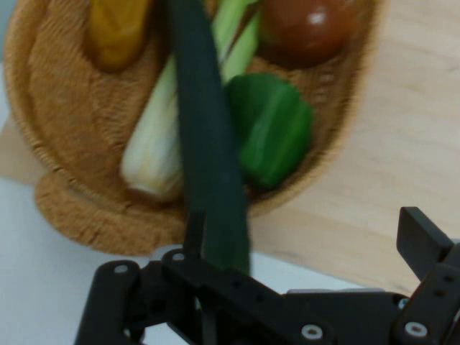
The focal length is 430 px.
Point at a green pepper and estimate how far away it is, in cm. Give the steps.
Pixel: (272, 115)
Endpoints: (264, 73), (284, 179)
Size in the image = √((284 - 264)² + (179 - 73)²) = 108 px
Physical size ≈ 8.1 cm
Distance = focal length × physical size / size in the image = 430 × 8.1 / 108 = 32.2 cm
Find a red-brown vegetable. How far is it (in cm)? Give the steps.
Pixel: (304, 32)
Endpoints: (260, 33), (351, 33)
Size in the image = 351 - 260 = 91 px
Physical size ≈ 7.7 cm
Distance = focal length × physical size / size in the image = 430 × 7.7 / 91 = 36.4 cm
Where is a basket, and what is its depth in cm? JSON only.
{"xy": [75, 111], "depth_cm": 37.8}
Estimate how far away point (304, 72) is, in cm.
40.2
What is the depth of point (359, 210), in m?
0.37
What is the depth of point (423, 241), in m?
0.16
